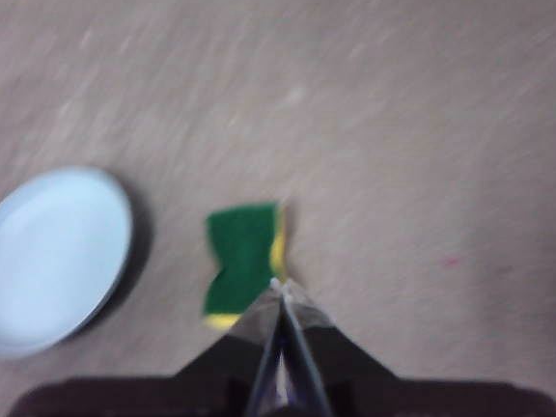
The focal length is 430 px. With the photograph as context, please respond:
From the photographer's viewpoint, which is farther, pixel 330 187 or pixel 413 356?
pixel 330 187

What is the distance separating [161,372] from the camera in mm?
374

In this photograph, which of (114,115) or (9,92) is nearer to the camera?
(114,115)

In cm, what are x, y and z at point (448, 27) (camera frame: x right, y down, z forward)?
(18.1, -19.3, 46.4)

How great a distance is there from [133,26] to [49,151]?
0.720 feet

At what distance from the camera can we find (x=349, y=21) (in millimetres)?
511

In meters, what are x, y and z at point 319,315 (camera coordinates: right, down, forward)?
(0.010, 0.027, 0.108)

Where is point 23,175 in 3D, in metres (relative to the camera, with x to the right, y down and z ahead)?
(-0.313, -0.041, 0.543)

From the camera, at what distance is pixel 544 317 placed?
31.2cm

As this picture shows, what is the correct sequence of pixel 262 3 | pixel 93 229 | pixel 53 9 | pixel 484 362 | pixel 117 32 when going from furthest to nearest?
pixel 53 9 → pixel 117 32 → pixel 262 3 → pixel 93 229 → pixel 484 362

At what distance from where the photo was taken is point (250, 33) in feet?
1.809

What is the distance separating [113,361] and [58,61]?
1.520 feet

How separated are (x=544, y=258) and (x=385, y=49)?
0.269m

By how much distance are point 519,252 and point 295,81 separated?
0.944 ft

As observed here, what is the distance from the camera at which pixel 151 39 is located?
1.982ft

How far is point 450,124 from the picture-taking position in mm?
407

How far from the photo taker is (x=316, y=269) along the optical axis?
1.239 ft

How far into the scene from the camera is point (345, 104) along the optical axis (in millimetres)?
454

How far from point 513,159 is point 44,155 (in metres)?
0.522

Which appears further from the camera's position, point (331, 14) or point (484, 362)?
point (331, 14)

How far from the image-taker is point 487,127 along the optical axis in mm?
394

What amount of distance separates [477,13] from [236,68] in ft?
0.890

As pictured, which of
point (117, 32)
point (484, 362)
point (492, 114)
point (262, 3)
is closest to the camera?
point (484, 362)
